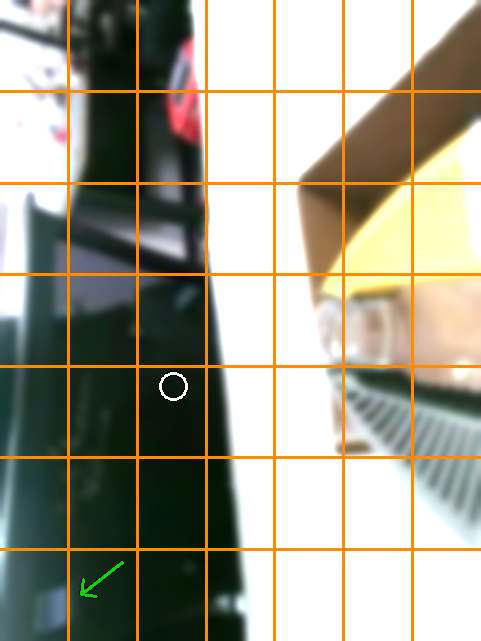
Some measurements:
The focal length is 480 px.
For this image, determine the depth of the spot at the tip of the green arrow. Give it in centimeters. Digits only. 46.1
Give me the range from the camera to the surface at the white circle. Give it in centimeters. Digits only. 61.6
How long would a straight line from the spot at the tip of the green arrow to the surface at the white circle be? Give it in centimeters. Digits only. 24.5
